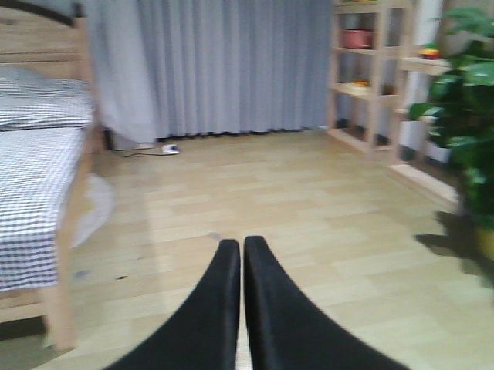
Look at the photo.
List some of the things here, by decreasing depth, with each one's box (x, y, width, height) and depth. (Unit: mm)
- red basket: [341, 29, 33, 20]; 3156 mm
- white power strip: [161, 144, 19, 11]; 2913 mm
- wooden bed: [0, 0, 101, 350]; 2902 mm
- wooden shelf: [333, 46, 66, 13]; 2803 mm
- wooden shelf: [399, 57, 52, 19]; 2463 mm

